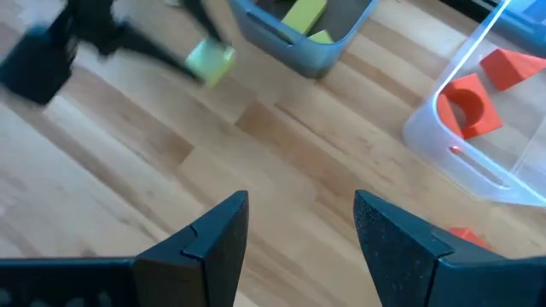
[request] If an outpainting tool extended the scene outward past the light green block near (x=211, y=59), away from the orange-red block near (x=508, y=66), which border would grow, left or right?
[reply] Left.
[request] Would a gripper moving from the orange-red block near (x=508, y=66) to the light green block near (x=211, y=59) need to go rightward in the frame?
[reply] No.
